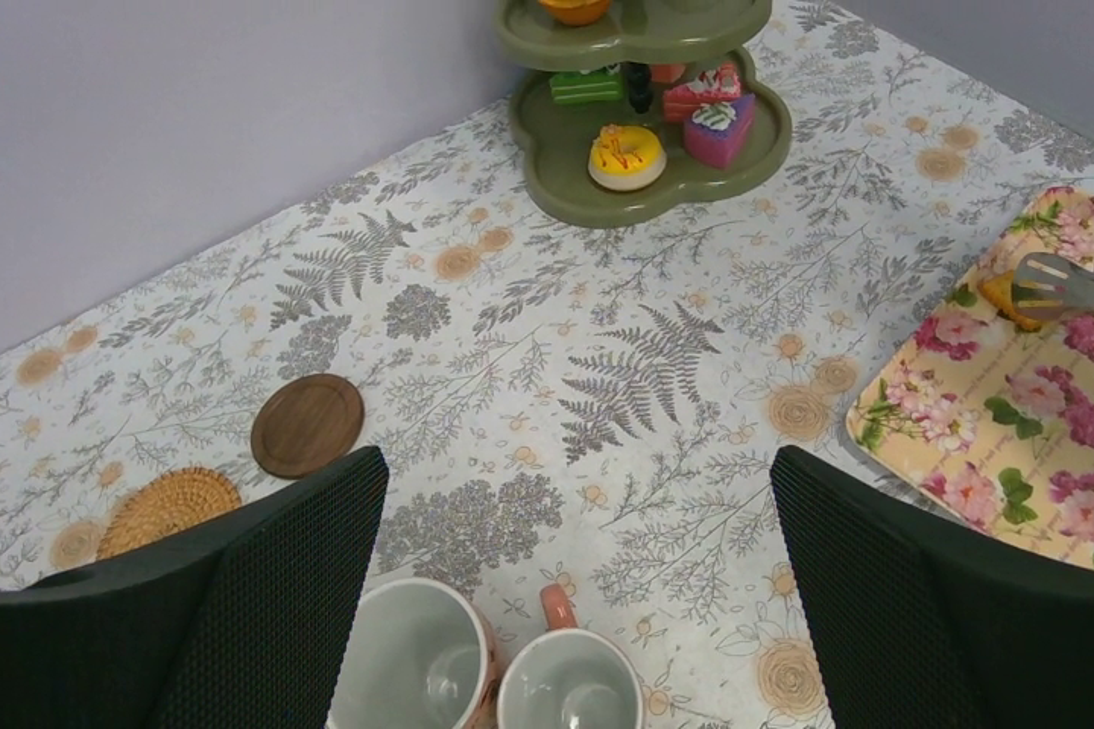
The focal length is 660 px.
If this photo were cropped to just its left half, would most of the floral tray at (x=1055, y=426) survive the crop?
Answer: no
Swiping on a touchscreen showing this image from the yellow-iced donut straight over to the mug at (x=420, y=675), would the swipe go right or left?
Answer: left
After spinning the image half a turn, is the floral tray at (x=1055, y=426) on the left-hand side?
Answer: yes
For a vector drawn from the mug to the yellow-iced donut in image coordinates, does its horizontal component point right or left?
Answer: right
